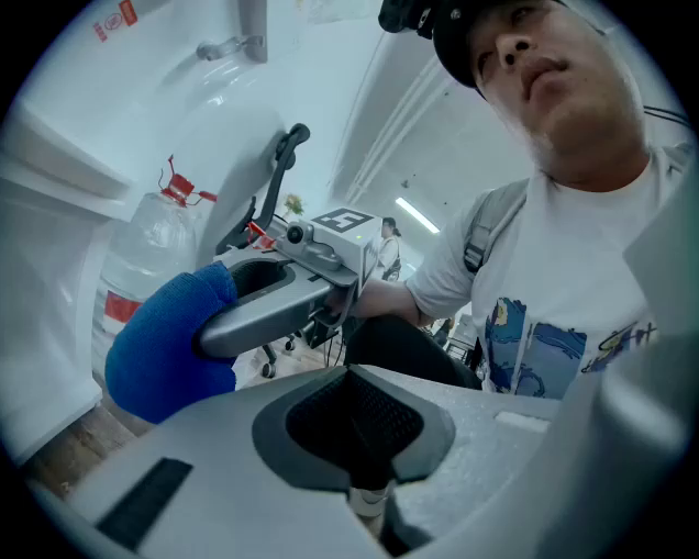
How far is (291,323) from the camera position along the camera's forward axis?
0.350 feet

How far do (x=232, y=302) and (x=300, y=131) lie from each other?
0.912 metres

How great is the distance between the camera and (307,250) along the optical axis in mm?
142

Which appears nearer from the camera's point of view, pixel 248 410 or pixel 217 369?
pixel 248 410

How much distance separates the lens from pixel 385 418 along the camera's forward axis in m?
0.066

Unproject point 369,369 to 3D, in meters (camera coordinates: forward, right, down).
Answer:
(0.092, 0.012, 0.054)

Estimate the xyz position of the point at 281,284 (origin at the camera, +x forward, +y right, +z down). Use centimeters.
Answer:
(11.3, -4.8, 0.4)

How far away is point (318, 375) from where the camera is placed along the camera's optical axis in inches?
3.35

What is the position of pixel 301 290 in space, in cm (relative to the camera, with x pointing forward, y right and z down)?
(11.4, -3.4, 0.8)

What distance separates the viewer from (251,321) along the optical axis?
0.083 meters

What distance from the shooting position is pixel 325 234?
0.143 meters

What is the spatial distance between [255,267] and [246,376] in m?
0.571

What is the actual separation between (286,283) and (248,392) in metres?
0.073

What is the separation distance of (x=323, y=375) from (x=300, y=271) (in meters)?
0.081

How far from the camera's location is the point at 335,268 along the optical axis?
138mm

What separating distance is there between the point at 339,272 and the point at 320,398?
3.62 inches

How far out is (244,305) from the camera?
0.088 m

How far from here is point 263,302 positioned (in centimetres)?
9.5

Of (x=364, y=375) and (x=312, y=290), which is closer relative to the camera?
(x=364, y=375)

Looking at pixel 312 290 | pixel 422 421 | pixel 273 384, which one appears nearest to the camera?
pixel 422 421

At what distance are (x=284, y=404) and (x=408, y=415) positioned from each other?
2.03 inches

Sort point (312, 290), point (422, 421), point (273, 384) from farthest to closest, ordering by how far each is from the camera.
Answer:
point (312, 290)
point (273, 384)
point (422, 421)
